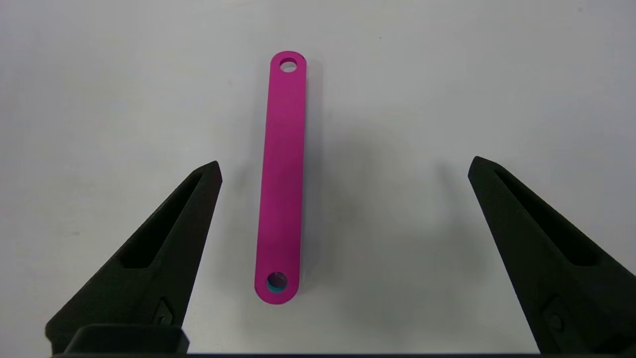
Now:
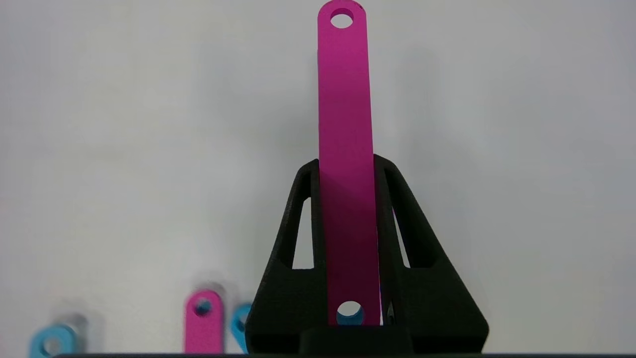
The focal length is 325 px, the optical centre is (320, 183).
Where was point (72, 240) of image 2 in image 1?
[201, 318]
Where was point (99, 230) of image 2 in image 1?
[233, 308]
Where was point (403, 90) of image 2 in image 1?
[608, 154]
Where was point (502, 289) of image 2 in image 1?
out of view
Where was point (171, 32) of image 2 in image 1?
[324, 68]
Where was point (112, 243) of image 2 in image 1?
[248, 327]
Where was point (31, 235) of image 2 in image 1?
hidden
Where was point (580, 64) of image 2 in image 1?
out of view
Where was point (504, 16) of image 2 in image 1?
out of view
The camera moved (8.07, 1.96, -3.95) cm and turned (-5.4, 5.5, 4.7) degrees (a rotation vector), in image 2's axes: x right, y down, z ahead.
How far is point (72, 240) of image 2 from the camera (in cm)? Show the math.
In image 1: (201, 318)
Lens distortion: small
Without the rotation = (201, 318) rotated by (5.4, -5.5, -4.7) degrees = (180, 298)
Shift in x = 180 − 72 = 108 px
Pixels from centre = 180 − 320 = -140 px
Depth = (focal length × move right − pixels from centre × move ahead) / shift = (325 × 8.07 − (-140) × (-3.95)) / 108 = (2622.75 − 553) / 108 = 2069.75 / 108 = 19.2 cm
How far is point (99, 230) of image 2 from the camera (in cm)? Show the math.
In image 1: (233, 308)
Lens distortion: small
Without the rotation = (233, 308) rotated by (5.4, -5.5, -4.7) degrees = (211, 285)
Shift in x = 211 − 99 = 112 px
Pixels from centre = 211 − 320 = -109 px
Depth = (focal length × move right − pixels from centre × move ahead) / shift = (325 × 8.07 − (-109) × (-3.95)) / 112 = (2622.75 − 430.55) / 112 = 2192.2 / 112 = 19.6 cm
